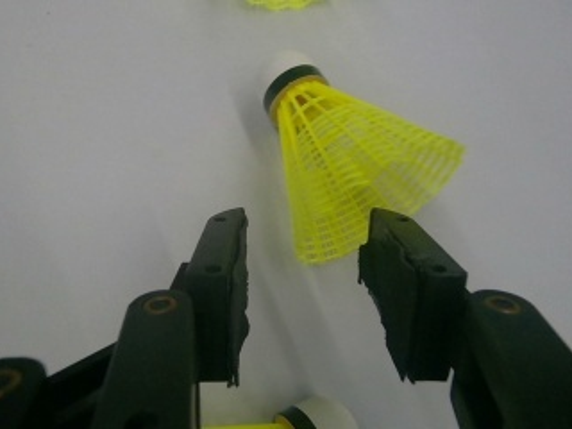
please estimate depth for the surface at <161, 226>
around 149 mm
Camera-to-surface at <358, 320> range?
around 154 mm
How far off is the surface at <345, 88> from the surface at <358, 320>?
around 101 mm
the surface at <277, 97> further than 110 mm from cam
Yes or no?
yes
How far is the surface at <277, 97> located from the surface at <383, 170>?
around 51 mm
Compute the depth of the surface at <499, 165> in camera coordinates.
around 179 mm
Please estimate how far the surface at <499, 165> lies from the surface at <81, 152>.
around 180 mm
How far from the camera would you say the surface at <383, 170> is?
around 157 mm
